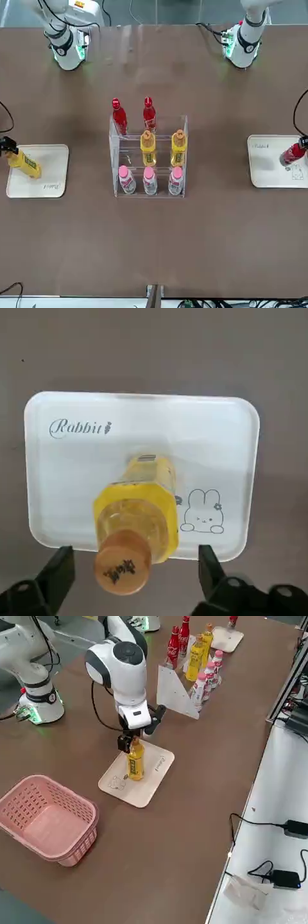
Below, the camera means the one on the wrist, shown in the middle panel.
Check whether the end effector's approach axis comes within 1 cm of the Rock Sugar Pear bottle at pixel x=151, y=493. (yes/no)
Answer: no
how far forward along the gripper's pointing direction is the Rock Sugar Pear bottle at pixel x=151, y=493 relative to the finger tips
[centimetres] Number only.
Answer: 1.5
